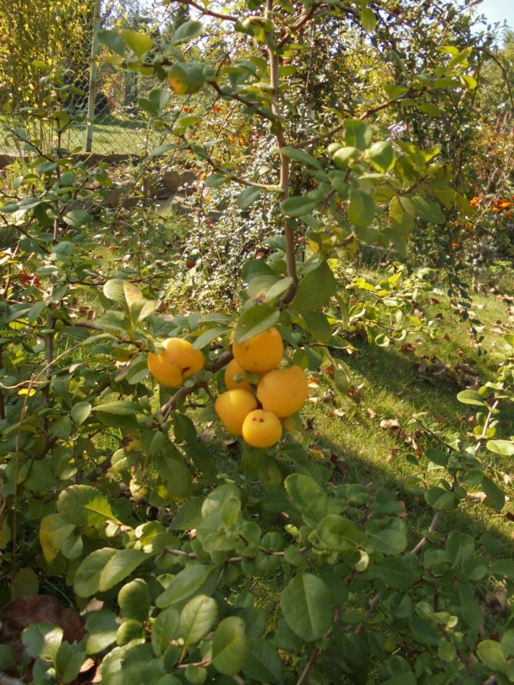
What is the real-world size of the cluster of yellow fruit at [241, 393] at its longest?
13.5cm.
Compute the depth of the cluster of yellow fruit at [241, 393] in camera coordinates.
70.0cm.
